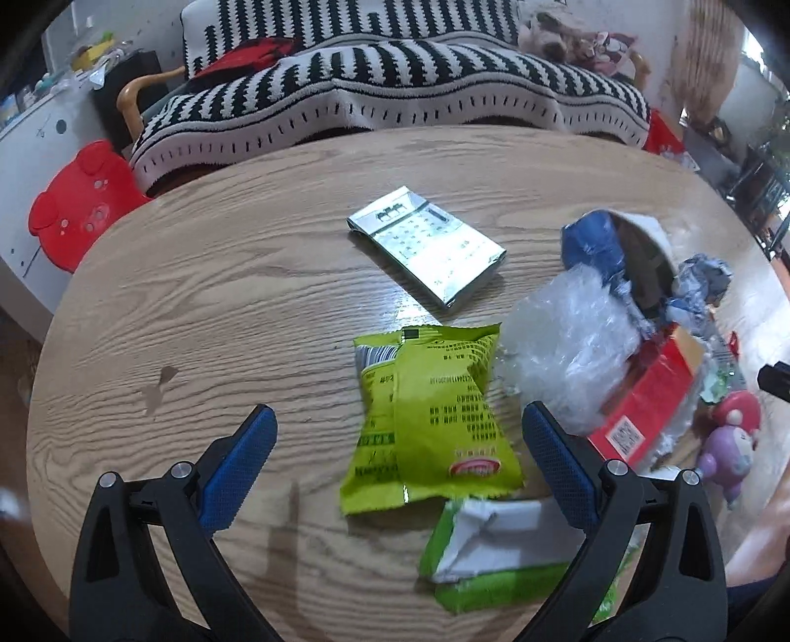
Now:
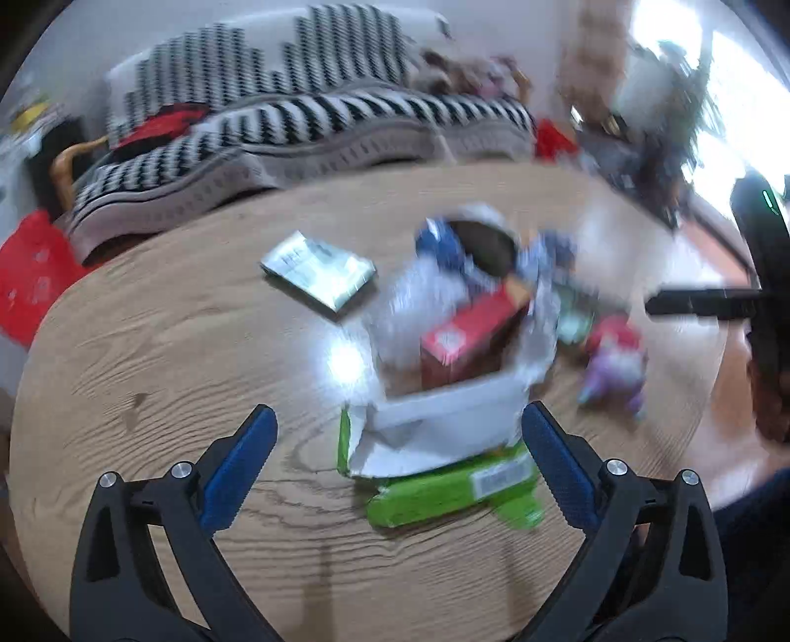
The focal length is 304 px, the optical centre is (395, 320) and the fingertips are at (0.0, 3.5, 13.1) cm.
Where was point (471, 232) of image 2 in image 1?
[631, 247]
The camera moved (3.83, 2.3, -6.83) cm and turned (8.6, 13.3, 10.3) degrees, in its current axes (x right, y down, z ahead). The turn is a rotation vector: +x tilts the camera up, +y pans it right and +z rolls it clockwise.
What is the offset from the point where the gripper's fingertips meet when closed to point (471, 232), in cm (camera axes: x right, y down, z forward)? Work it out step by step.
In image 1: (631, 247)
Lens distortion: too large to triangulate
Depth by eye ≈ 25.6 cm
Right of the camera ≈ 6.8 cm
Down from the camera ≈ -7.8 cm
Offset = (right, down, depth) - fingertips = (6.8, -7.8, 25.6) - (0.0, 3.5, 13.1) = (6.8, -11.3, 12.5) cm
Between the fingers? no
